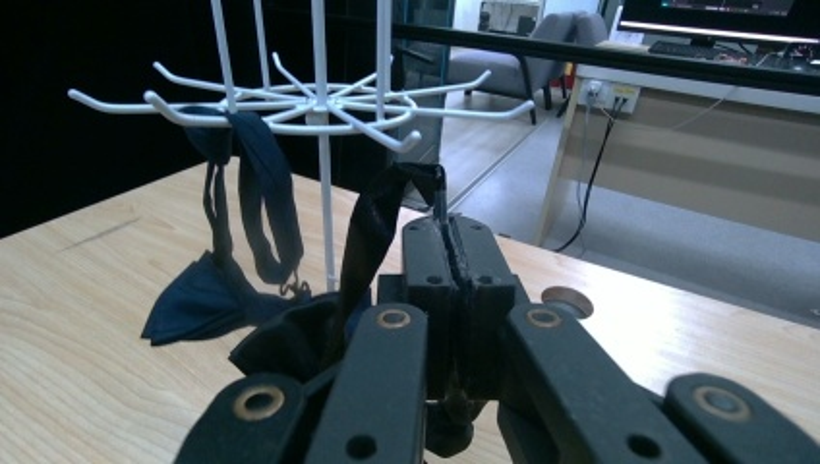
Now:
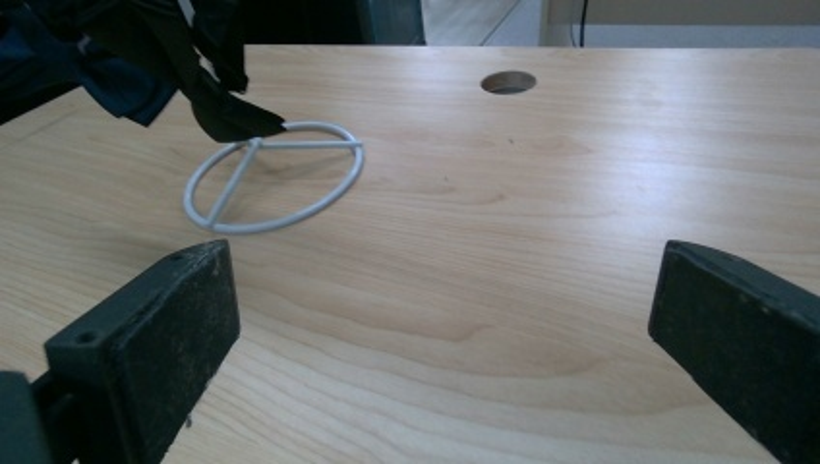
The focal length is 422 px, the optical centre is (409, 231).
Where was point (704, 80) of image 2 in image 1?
[748, 349]
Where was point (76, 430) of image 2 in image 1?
on the gripper
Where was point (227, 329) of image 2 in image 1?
on the gripper
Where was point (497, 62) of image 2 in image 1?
[554, 272]
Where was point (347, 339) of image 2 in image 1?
out of view
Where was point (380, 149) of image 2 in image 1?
hidden
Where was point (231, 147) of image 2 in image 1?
hidden
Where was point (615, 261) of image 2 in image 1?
out of view
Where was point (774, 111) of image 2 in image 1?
out of view
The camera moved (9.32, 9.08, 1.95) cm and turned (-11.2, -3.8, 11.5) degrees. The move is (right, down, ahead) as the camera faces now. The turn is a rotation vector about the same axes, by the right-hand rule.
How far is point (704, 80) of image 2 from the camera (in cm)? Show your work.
Match in image 1: (748, 349)
Lens distortion: small
Without the rotation = (748, 349) rotated by (11.2, 3.8, -11.5) degrees = (799, 194)
Disparity in y = 194 - 80 = 114 px
Pixels from centre = 194 - 231 = -37 px
Depth = (focal length × move down - pixels from centre × move ahead) / disparity = (422 × 9.08 - (-37) × 1.95) / 114 = (3831.76 - (-72.15)) / 114 = 3903.91 / 114 = 34.2 cm
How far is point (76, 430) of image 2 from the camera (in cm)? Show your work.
Match in image 1: it moves with the camera, so can't triangulate
Depth ≈ 5.4 cm
